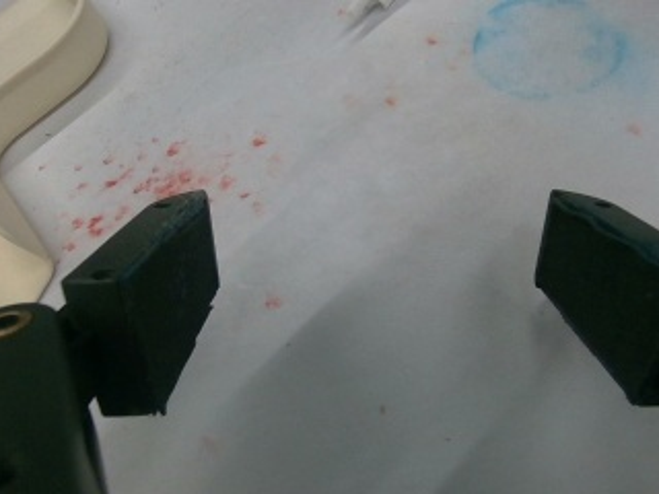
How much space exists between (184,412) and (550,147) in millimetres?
123

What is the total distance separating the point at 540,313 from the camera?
0.10m

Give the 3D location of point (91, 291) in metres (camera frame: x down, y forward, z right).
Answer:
(0.007, 0.071, -0.037)

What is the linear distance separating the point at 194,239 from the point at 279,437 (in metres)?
0.05

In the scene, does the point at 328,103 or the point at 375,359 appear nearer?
the point at 375,359

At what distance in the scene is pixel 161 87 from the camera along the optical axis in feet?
0.59

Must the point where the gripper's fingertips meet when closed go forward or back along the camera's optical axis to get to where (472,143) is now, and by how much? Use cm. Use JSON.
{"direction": "forward", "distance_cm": 2.3}

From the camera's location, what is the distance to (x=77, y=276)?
72 mm

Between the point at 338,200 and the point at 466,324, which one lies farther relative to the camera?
the point at 338,200

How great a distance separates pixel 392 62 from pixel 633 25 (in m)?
0.08

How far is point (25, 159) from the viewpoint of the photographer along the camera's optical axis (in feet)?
0.59

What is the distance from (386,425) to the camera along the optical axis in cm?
10.2

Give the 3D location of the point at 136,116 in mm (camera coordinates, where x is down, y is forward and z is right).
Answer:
(-50, 175, -73)

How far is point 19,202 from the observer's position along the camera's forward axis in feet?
0.55

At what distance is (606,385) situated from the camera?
9.4 cm

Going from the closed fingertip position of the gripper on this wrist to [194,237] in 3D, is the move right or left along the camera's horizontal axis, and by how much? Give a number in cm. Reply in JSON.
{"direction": "left", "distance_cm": 3.9}

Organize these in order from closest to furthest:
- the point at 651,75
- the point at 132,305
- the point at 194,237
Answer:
the point at 132,305 < the point at 194,237 < the point at 651,75

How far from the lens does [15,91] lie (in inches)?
6.83

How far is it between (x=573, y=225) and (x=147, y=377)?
80 millimetres

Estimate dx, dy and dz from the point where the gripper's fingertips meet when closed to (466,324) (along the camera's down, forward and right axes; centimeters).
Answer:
(2.3, 0.0, 2.3)

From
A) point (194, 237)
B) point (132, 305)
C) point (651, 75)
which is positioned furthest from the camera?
point (651, 75)

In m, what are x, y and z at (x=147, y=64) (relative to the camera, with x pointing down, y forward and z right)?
(-0.075, 0.188, -0.075)

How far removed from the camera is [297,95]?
0.517ft

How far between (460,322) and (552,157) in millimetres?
55

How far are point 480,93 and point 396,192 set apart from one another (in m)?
0.04

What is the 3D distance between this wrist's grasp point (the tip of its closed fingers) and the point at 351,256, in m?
0.02

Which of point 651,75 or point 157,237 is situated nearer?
point 157,237
